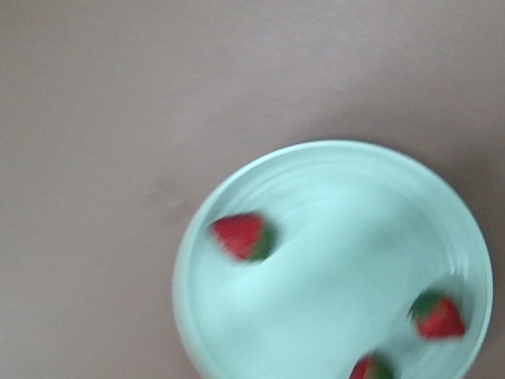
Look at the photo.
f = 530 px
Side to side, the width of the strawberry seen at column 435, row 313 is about 1 inch.
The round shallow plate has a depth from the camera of 14 inches.
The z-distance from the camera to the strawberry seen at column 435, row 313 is 13 inches.
